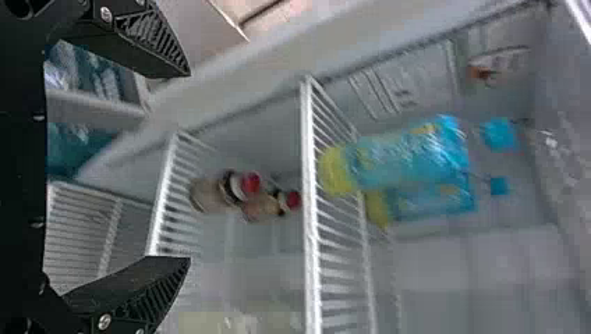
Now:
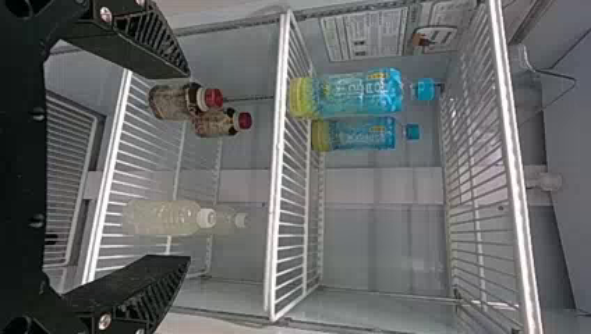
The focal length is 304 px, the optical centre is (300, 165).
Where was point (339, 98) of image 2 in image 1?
[380, 164]
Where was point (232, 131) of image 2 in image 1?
[281, 212]
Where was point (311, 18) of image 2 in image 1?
[338, 79]
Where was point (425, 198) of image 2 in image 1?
[543, 267]
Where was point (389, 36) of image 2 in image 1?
[437, 78]
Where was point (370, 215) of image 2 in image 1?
[465, 299]
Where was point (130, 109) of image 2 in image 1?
[170, 207]
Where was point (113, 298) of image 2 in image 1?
on the gripper
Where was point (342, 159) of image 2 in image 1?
[413, 227]
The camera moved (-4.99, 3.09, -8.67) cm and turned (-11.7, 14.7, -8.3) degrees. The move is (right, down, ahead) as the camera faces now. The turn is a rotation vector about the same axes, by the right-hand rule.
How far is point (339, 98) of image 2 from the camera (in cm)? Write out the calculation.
Same point in image 1: (380, 164)
Lens distortion: small
Corrected for the turn = (380, 164) rotated by (11.7, -14.7, 8.3) degrees = (305, 108)
Parallax in x = 305 - 339 = -34 px
Pixels from centre = 305 - 300 = 5 px
Depth = (focal length * move right - pixels from centre * move ahead) / parallax = (304 * (-4.99) - 5 * (-8.67)) / (-34) = (-1516.96 - (-43.35)) / (-34) = -1473.61 / (-34) = 43.3 cm
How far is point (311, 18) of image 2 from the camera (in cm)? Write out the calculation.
Same point in image 1: (338, 79)
Lens distortion: small
Corrected for the turn = (338, 79) rotated by (11.7, -14.7, 8.3) degrees = (277, 9)
Parallax in x = 277 - 311 = -34 px
Pixels from centre = 277 - 300 = -23 px
Depth = (focal length * move right - pixels from centre * move ahead) / parallax = (304 * (-4.99) - (-23) * (-8.67)) / (-34) = (-1516.96 - 199.41) / (-34) = -1716.37 / (-34) = 50.5 cm
